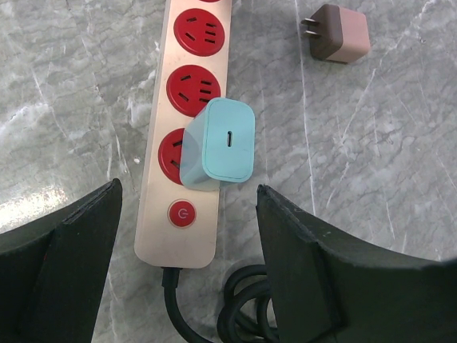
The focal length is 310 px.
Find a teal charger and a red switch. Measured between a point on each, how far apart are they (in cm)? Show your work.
Teal charger: pixel (219, 139), depth: about 15.3 cm
Red switch: pixel (181, 211), depth: about 18.5 cm
Offset across the image: about 4.6 cm
Depth offset = 18.5 - 15.3 = 3.2 cm
Total distance = sqrt(offset across the image^2 + depth offset^2) = sqrt(4.6^2 + 3.2^2) = 5.6 cm
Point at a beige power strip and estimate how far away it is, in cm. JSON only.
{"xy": [164, 245], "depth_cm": 18.2}
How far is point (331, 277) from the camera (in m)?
0.065
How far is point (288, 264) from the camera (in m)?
0.095
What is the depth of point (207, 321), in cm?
20.6
